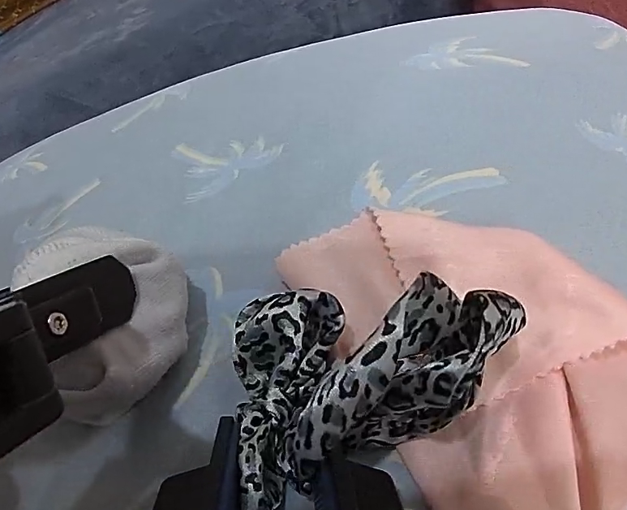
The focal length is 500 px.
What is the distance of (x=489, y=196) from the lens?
6.22 inches

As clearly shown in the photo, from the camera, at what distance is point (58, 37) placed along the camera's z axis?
19.04 inches

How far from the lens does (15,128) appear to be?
0.377 metres

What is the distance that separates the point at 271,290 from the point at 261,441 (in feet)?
0.189

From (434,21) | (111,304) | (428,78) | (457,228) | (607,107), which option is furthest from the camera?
(434,21)

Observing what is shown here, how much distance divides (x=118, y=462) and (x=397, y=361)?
3.47 inches

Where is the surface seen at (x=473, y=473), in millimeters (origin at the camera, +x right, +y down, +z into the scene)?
(38, 49, 104)

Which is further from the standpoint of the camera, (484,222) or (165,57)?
(165,57)

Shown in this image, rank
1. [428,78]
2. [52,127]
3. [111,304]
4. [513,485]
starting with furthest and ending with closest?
[52,127]
[428,78]
[111,304]
[513,485]

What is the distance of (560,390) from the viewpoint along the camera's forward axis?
0.356 ft

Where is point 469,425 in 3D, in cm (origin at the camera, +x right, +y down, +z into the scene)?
(3.8, 4.0, 11.2)

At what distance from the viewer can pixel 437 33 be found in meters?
0.236

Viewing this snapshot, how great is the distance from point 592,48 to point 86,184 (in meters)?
0.256

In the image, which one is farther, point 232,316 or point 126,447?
point 232,316

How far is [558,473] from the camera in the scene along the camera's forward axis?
9.8cm

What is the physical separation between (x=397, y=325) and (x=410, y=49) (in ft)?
0.582

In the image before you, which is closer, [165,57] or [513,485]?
[513,485]

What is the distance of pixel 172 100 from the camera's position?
0.841 ft

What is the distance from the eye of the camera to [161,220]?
0.191m

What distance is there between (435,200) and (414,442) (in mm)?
80

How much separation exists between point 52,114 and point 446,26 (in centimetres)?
32.9

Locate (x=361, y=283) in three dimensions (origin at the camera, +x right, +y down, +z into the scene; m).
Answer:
(0.014, 0.008, 0.146)

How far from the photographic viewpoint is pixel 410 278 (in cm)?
14.0
